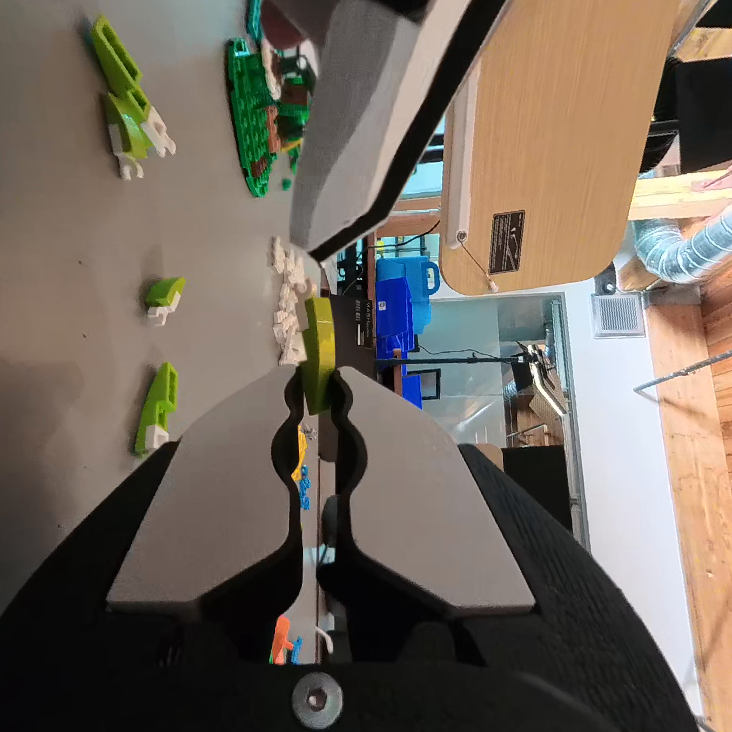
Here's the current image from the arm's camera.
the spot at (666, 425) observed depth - 382.4 cm
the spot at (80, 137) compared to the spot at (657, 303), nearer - The spot at (80, 137)
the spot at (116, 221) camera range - 12.7 cm
